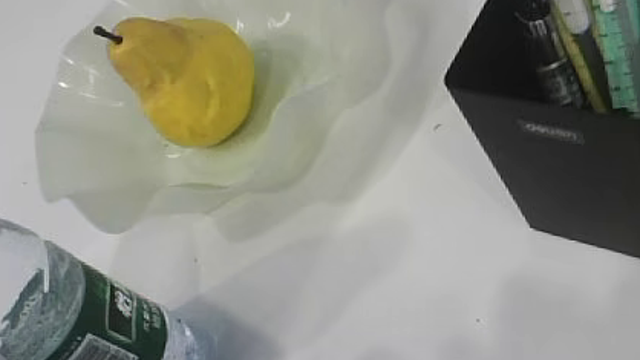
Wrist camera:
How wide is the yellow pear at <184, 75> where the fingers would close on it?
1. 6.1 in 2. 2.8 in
2
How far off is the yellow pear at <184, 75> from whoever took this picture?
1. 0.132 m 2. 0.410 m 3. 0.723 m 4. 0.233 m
2
